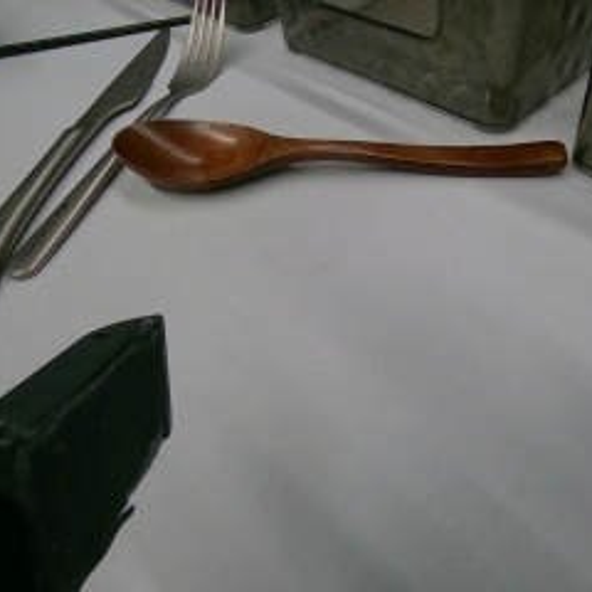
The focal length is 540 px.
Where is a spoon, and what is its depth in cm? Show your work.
Location: (188, 154)
Opposite edges: (119, 155), (566, 155)
Size in the image = 566 − 119 = 447 px
Physical size ≈ 17.6 cm
Depth = focal length × physical size ÷ size in the image = 540 × 17.6 ÷ 447 = 21.3 cm
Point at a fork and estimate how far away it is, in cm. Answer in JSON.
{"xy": [198, 60], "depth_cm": 29.3}
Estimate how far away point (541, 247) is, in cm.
18.3
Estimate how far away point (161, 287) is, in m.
0.188
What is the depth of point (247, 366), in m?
0.163
